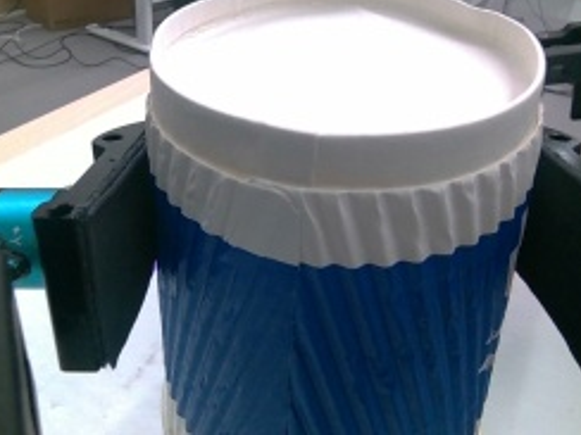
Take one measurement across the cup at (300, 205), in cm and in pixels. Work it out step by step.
True size ~ 5.7 cm
Endpoints: (158, 205), (525, 205)
Apparent size = 525 - 158 = 367 px
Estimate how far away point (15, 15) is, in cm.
261.4
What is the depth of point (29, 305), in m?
0.337
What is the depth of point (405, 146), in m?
0.063
